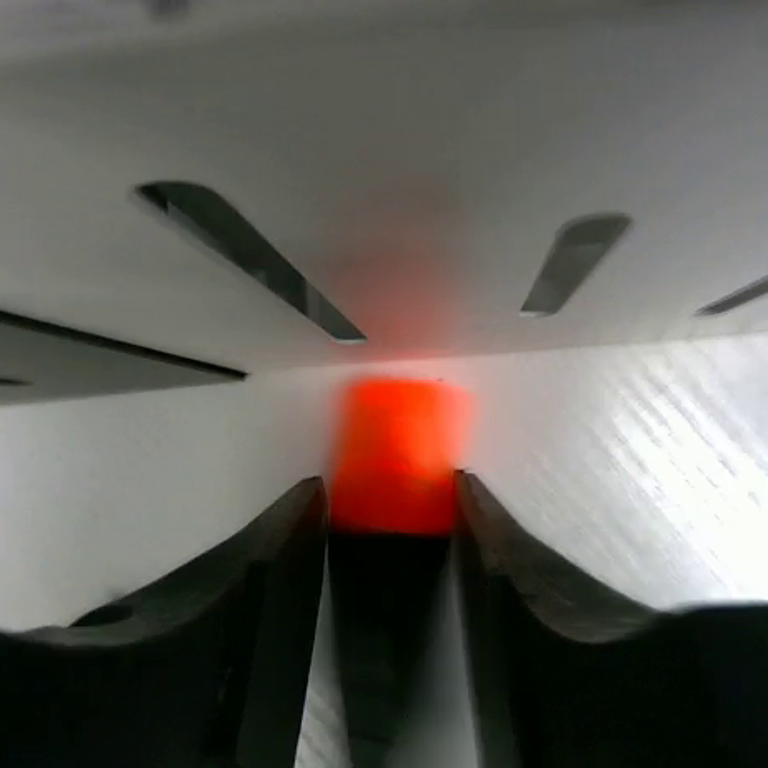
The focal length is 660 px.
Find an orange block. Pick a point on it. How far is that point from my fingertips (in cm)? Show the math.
Where the fingertips would meet: at (388, 490), depth ≈ 14.9 cm
Orange block: at (402, 433), depth ≈ 15.0 cm
Forward = object depth - fingertip depth = 15.0 - 14.9 = 0.1 cm
Right of the fingertips ≈ 0.3 cm
Down from the fingertips ≈ -1.3 cm
Total distance = sqrt(forward^2 + right^2 + down^2) = sqrt(0.1^2 + 0.3^2 + (-1.3)^2) = 1.3 cm
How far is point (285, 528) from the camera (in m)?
0.109
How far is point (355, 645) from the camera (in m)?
0.145
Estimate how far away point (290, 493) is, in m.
0.132
